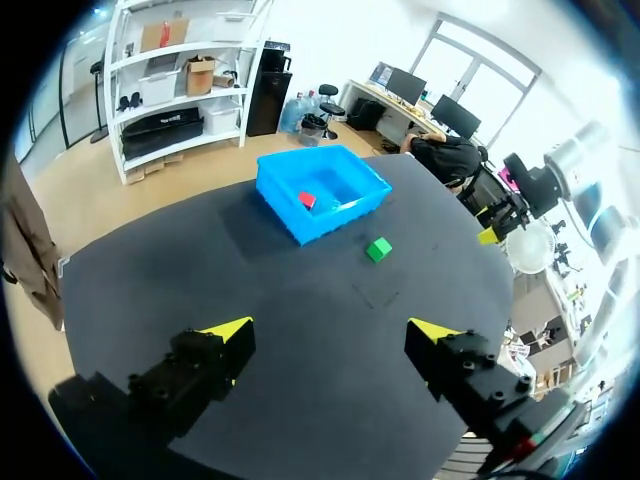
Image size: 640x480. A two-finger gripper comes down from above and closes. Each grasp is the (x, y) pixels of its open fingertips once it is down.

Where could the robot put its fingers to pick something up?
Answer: [[371, 240], [381, 266]]

